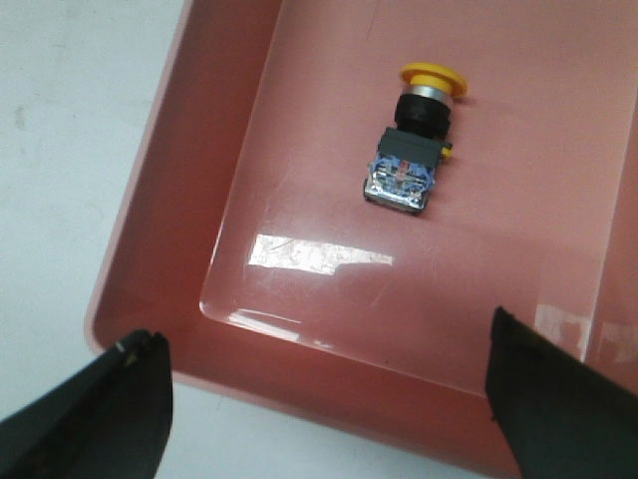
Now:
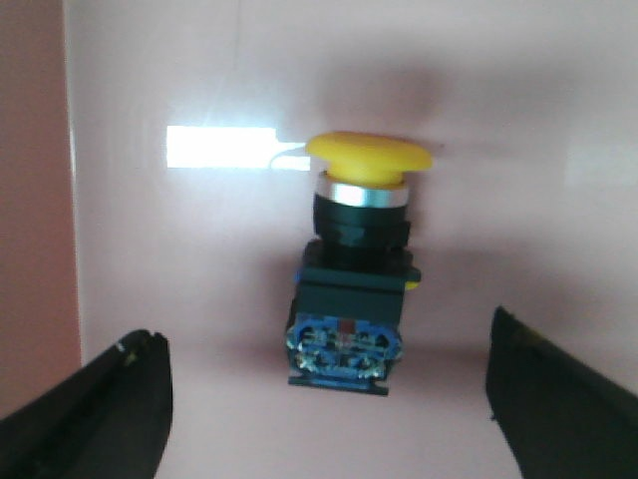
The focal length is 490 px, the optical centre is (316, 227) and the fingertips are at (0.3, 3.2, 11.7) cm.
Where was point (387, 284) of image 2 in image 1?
[432, 145]
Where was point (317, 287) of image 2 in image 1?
[392, 140]
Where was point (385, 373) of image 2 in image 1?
[420, 200]
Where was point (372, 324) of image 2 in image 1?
[419, 166]
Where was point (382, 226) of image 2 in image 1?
[436, 111]
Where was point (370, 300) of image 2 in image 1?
[421, 151]
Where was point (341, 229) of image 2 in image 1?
[412, 109]
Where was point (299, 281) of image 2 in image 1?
[382, 136]
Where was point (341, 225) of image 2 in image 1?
[413, 106]
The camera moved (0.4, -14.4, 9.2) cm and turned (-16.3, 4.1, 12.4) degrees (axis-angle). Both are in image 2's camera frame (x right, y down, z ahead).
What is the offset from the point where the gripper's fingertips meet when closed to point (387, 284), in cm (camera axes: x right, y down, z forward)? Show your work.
In image 1: (432, 145)
Lens distortion: small
Corrected for the turn = (432, 145) rotated by (16.3, -4.1, -12.4) degrees = (367, -29)
Shift in y = -29 − 284 = -313 px
Pixels from centre = -29 − 227 = -256 px
Depth = (focal length × move down − pixels from centre × move ahead) ÷ shift = (490 × (-14.4) − (-256) × 9.2) ÷ (-313) = (-7056 − (-2355.2)) ÷ (-313) = -4700.8 ÷ (-313) = 15.0 cm
Right of the camera = (x − centre x) × depth ÷ focal length = (387 − 316) × 15.0 ÷ 490 = 2.2 cm
Down from the camera = (y − centre y) × depth ÷ focal length = (284 − 227) × 15.0 ÷ 490 = 1.7 cm
From the fingertips = (right, down, depth) − fingertips = (2.2, 1.7, 15.0) − (0.3, 3.2, 11.7) = (1.9, -1.5, 3.3) cm
Between the fingers? no
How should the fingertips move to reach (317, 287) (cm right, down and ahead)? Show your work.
In image 1: (392, 140)
Lens distortion: small
Corrected for the turn = (392, 140) rotated by (16.3, -4.1, -12.4) degrees = (324, -26)
Shift in y = -26 − 287 = -313 px
Pixels from centre = -26 − 227 = -253 px
Depth = (focal length × move down − pixels from centre × move ahead) ÷ shift = (490 × (-14.4) − (-253) × 9.2) ÷ (-313) = (-7056 − (-2327.6)) ÷ (-313) = -4728.4 ÷ (-313) = 15.1 cm
Right of the camera = (x − centre x) × depth ÷ focal length = (317 − 316) × 15.1 ÷ 490 = 0.0 cm
Down from the camera = (y − centre y) × depth ÷ focal length = (287 − 227) × 15.1 ÷ 490 = 1.8 cm
From the fingertips = (right, down, depth) − fingertips = (0.0, 1.8, 15.1) − (0.3, 3.2, 11.7) = (-0.3, -1.4, 3.4) cm
Between the fingers? no
